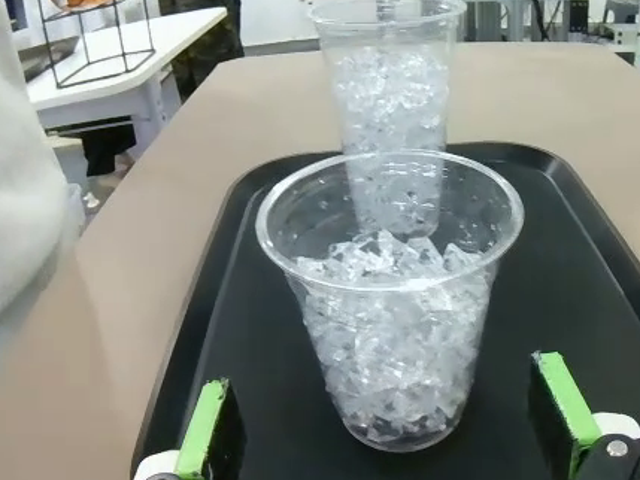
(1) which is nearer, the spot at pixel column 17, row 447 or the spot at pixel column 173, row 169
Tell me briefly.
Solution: That would be the spot at pixel column 17, row 447.
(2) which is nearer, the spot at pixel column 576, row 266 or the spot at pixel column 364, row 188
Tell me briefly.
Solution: That would be the spot at pixel column 364, row 188.
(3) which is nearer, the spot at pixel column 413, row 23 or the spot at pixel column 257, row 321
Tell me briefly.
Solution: That would be the spot at pixel column 413, row 23.
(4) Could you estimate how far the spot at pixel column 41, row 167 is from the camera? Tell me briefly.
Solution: Its depth is about 40.1 cm.
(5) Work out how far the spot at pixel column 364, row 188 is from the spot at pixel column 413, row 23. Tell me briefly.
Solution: Around 9.6 cm.
